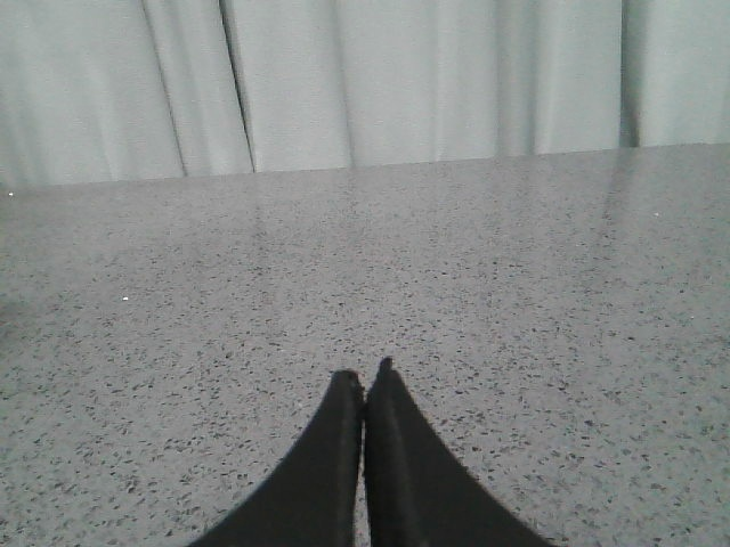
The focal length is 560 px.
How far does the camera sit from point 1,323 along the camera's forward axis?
0.332 m

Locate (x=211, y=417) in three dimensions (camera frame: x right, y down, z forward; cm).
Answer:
(-6.7, 7.2, 24.5)

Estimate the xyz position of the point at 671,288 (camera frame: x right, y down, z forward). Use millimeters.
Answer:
(176, 22, 328)

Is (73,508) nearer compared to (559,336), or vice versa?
(73,508)

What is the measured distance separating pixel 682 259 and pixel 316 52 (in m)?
0.373

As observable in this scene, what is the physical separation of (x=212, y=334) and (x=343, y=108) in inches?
13.78

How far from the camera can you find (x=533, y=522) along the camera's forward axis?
7.43 inches

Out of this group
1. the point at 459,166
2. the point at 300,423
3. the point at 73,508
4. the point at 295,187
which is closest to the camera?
the point at 73,508

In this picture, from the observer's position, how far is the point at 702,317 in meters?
0.299

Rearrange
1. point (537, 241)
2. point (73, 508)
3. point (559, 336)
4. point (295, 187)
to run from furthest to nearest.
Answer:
point (295, 187) > point (537, 241) > point (559, 336) > point (73, 508)

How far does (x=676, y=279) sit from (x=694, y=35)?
358 millimetres

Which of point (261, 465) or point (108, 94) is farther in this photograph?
point (108, 94)

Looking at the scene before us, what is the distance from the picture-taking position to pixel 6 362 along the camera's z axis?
292mm

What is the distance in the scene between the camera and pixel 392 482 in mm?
75

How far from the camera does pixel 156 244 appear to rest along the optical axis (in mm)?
432

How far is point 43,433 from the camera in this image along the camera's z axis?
24.1cm

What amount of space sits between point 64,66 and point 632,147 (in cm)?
58.8

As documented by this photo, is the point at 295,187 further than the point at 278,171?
No

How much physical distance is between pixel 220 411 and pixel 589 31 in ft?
1.683

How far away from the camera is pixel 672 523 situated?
186 millimetres

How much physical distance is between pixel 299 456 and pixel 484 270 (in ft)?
0.970

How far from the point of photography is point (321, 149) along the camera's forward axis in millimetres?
593

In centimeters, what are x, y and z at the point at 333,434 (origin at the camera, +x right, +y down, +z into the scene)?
(-0.5, 2.8, 8.6)
